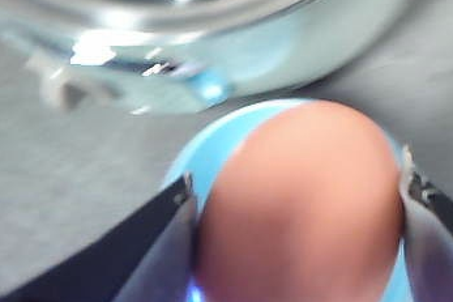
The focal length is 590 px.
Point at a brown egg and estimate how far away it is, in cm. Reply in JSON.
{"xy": [303, 217], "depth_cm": 11.3}
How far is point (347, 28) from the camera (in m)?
0.256
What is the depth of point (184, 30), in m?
0.208
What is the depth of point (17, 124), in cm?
34.1
